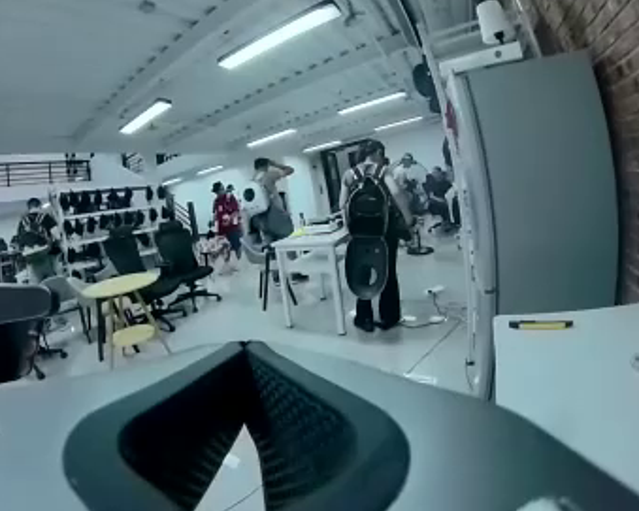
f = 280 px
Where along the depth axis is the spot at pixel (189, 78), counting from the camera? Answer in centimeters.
284.7
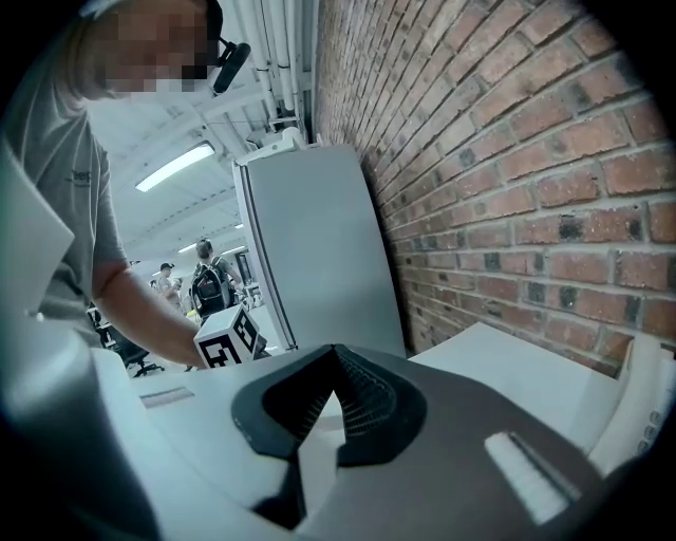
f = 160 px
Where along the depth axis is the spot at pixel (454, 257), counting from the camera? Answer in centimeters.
38.8
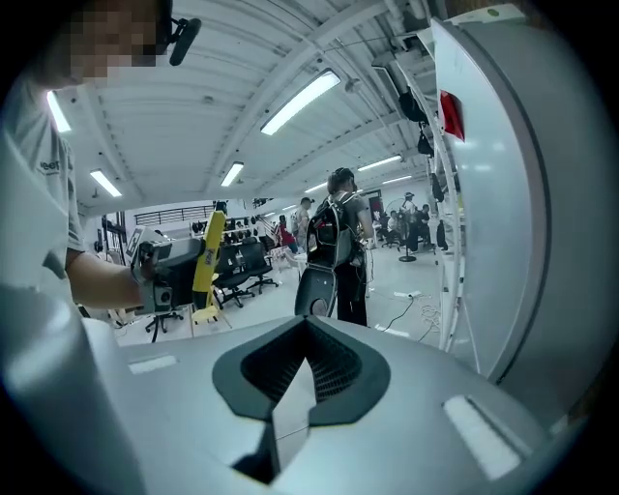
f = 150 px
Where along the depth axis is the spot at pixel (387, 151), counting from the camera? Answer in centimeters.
336.3
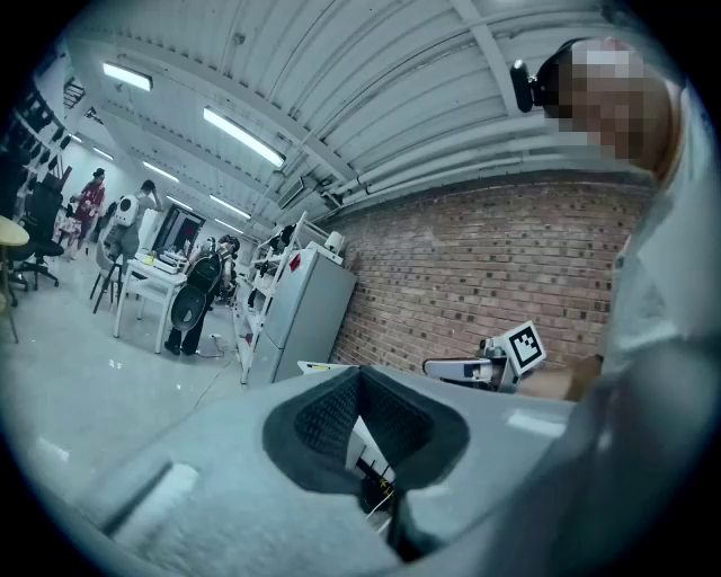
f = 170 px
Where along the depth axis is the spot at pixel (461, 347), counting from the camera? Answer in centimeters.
91.9
